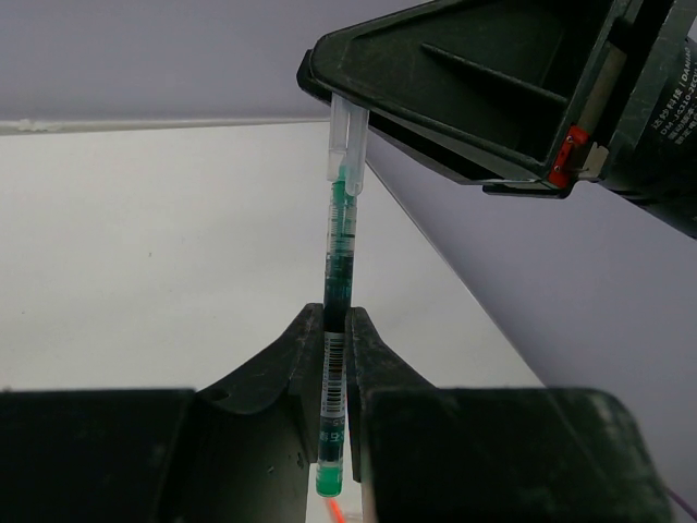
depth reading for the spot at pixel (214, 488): 39 mm
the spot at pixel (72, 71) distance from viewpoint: 483 mm
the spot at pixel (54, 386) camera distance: 355 mm
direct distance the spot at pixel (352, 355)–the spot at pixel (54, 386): 367 mm
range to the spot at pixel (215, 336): 455 mm
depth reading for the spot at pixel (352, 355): 98 mm
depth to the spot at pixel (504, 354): 693 mm
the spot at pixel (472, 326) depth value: 691 mm
